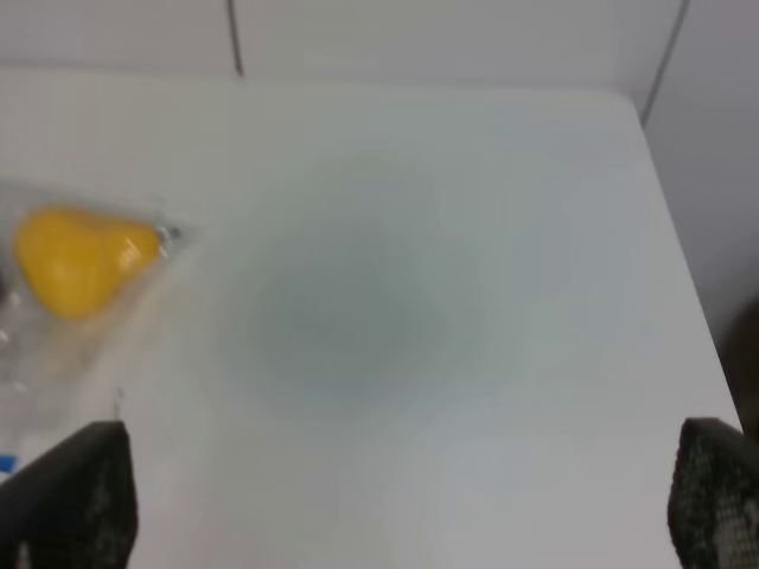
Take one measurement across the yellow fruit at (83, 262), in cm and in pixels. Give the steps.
Real span ≈ 7.5 cm
Edge pixels: (73, 317), (93, 214)
Span in pixels = √((93 - 73)² + (317 - 214)²) = 105 px
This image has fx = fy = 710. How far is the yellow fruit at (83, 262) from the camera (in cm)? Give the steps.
Distance from the camera = focal length × real span / span in pixels = 710 × 7.5 / 105 = 50.7 cm
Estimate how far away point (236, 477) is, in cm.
44.9
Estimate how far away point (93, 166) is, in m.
0.62
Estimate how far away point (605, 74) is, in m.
0.69
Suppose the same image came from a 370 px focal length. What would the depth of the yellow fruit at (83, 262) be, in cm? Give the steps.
Distance from the camera = focal length × real span / span in pixels = 370 × 7.5 / 105 = 26.4 cm
